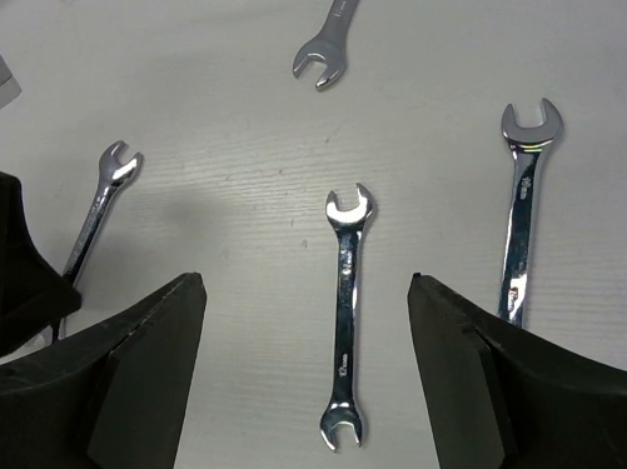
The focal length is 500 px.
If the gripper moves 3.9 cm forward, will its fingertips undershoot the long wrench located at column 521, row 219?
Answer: yes
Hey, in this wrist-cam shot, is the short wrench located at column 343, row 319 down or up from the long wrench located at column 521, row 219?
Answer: down
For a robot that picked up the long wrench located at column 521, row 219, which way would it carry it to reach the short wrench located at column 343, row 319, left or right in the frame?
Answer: left
